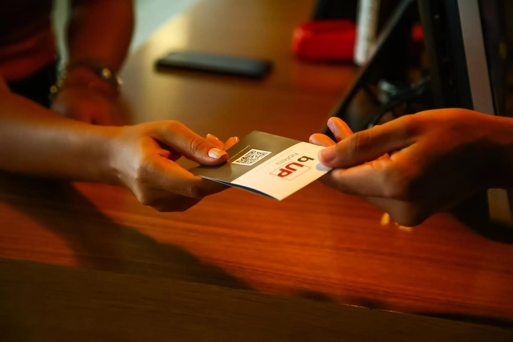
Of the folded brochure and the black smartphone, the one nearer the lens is the folded brochure.
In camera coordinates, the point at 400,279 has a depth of 21.6 inches.
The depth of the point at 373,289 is 21.2 inches.
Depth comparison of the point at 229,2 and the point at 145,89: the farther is the point at 229,2.
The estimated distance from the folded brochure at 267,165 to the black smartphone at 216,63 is 19.0 inches.
